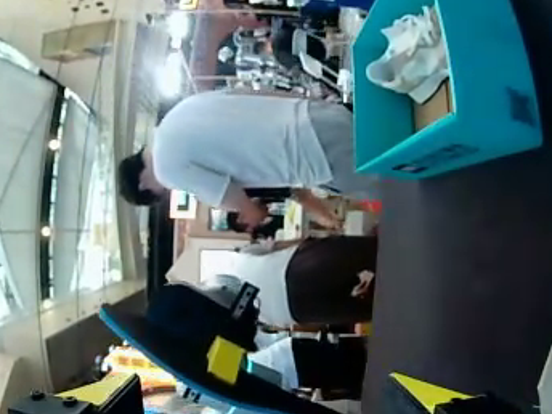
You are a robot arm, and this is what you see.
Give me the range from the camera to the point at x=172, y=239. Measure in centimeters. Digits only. 742.9
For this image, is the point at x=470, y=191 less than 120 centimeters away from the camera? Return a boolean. true
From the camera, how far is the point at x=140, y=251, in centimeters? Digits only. 691.5
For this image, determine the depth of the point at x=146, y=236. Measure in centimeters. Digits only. 708.6
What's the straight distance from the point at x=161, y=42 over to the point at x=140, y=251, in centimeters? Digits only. 442.0
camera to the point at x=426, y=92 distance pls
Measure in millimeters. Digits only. 574
